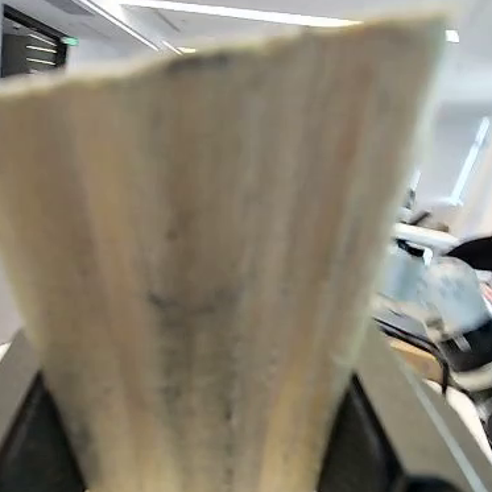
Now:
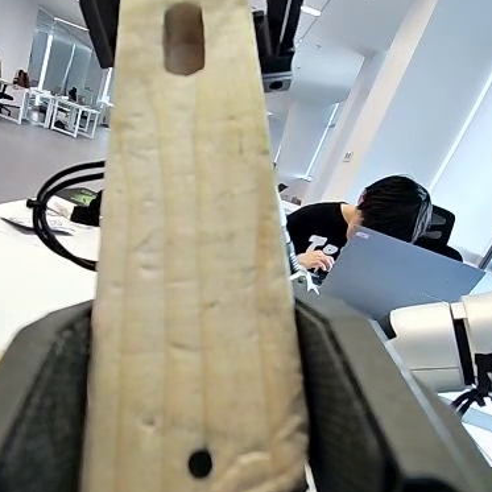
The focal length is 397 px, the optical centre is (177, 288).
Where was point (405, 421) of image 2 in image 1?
on the gripper
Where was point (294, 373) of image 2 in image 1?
moved
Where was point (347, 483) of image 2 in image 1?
on the gripper
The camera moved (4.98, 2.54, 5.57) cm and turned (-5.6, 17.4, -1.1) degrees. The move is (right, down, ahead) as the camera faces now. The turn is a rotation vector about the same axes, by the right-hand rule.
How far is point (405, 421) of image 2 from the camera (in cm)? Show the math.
Same point in image 1: it moves with the camera, so can't triangulate
Estimated depth ≈ 5.7 cm
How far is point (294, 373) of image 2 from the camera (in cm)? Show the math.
Same point in image 1: it moved, so can't triangulate
Estimated depth ≈ 7.5 cm
